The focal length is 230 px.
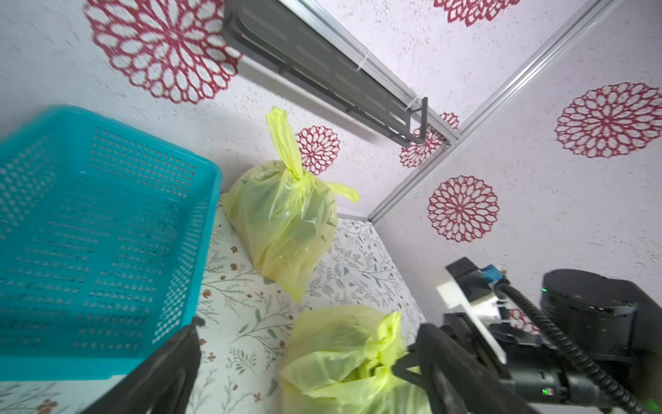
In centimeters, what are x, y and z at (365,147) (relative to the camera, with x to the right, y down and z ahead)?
(14.5, -15.8, 67.2)

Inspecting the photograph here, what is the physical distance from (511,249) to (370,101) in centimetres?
58.7

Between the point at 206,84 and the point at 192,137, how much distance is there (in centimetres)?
10.9

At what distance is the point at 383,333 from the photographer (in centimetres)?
26.0

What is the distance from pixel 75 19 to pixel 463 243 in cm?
98.7

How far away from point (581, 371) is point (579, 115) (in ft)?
2.233

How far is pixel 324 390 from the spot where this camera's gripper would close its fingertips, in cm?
22.6

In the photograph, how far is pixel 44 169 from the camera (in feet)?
1.125

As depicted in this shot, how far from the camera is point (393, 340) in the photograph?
0.860 feet

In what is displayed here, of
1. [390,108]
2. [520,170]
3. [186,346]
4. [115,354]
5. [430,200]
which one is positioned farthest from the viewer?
[430,200]

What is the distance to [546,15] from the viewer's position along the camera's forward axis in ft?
1.840

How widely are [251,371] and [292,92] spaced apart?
1.578ft

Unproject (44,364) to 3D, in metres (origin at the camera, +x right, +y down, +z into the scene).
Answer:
(-0.231, 0.128, 0.196)

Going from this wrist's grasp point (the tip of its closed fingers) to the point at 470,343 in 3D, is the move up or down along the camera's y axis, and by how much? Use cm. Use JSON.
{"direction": "down", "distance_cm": 8.6}

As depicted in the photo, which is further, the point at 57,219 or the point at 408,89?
the point at 408,89

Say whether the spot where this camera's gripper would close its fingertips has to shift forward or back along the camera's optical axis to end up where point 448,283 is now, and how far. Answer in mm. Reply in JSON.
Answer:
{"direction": "forward", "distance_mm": 142}

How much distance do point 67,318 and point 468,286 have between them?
47.6 cm

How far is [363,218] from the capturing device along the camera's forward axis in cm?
92.5

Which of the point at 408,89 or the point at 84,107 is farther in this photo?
the point at 408,89

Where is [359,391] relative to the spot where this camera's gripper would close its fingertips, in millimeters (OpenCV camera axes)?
(49, 141, 158)

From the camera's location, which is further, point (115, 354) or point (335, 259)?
point (335, 259)

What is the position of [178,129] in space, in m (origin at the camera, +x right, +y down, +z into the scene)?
(-0.263, -0.137, 0.448)

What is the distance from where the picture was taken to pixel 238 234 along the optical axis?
524mm

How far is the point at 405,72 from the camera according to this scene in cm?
54.2

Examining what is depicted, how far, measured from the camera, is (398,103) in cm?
56.4

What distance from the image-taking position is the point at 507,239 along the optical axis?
67.3 cm

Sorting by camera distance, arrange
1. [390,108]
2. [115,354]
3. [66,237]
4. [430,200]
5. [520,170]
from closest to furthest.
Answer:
[115,354] < [66,237] < [390,108] < [520,170] < [430,200]
